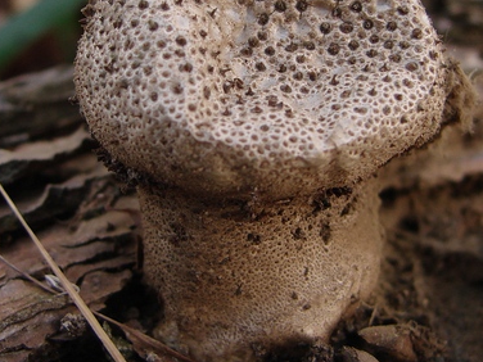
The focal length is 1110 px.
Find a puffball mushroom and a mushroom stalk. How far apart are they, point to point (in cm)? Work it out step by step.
Puffball mushroom: pixel (257, 120), depth ≈ 11.2 cm
Mushroom stalk: pixel (257, 270), depth ≈ 12.4 cm
Difference in the image plane ≈ 1.7 cm
Depth difference = 12.4 − 11.2 = 1.2 cm
Straight-line distance = √(difference in the image plane² + depth difference²) = √(1.7² + 1.2²) = 2.1 cm
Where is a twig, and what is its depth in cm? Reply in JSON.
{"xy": [81, 303], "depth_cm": 12.6}
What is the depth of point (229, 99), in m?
0.12
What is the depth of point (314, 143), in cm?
11.1
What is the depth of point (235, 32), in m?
0.12
